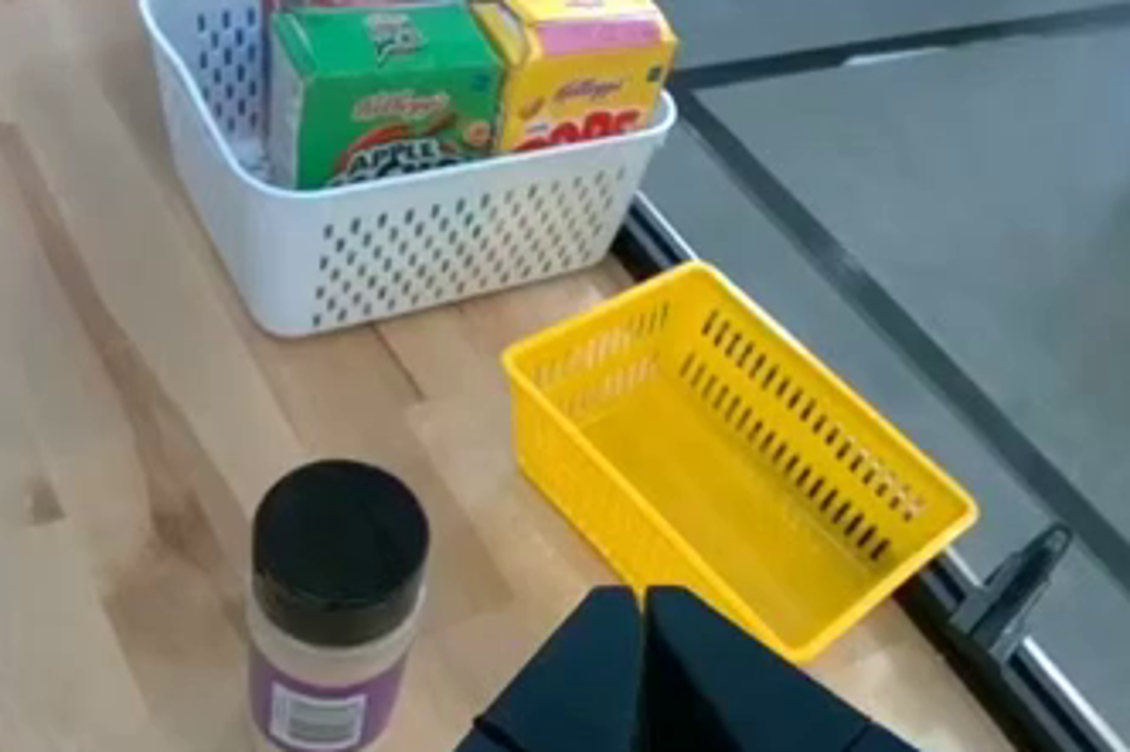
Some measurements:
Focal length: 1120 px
Q: In an upside-down mirrored copy of this picture, flipped only top to bottom, which half holds the part of the white perforated bin at (365, 253): right or left?
A: Left
Q: After a left-right mirror of this image, would the part of the yellow bin at (750, 495) sit in the right or left half?
A: Left
